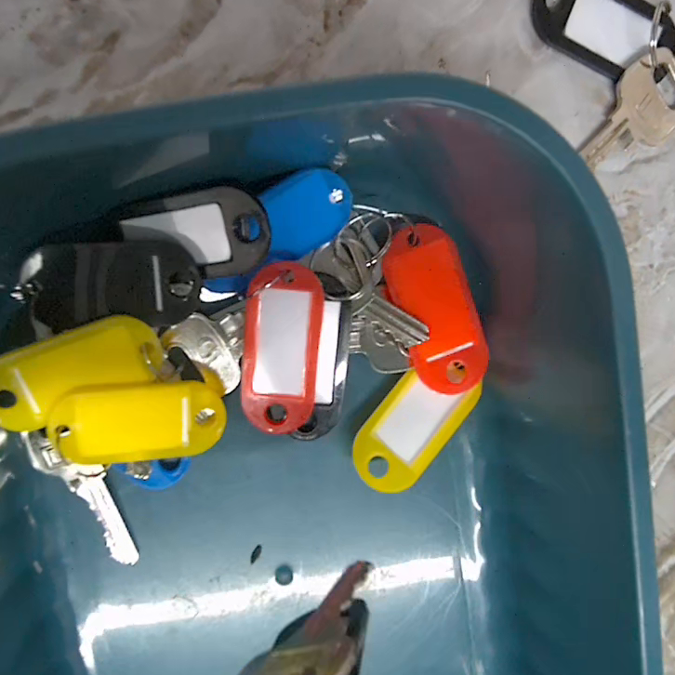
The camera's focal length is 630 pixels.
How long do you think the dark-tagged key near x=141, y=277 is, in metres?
Approx. 0.05 metres
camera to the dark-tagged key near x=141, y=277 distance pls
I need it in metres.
Approx. 0.16 metres
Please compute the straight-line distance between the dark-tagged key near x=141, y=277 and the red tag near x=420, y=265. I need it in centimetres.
Approx. 8 centimetres
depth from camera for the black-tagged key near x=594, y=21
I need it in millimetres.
Approx. 185 millimetres
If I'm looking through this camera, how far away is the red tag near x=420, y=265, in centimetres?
Approx. 18 centimetres
